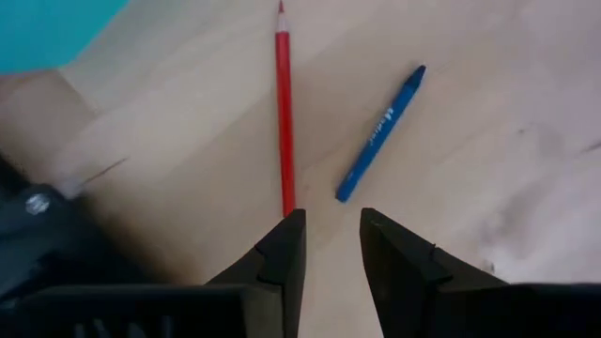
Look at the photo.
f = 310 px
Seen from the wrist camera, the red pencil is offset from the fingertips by 0.021 metres to the left.
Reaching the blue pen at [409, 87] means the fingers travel 0.047 metres to the right, 0.042 metres up and 0.074 metres forward.
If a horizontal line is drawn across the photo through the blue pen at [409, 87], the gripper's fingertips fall below it.
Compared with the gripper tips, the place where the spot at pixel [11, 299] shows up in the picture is lower.
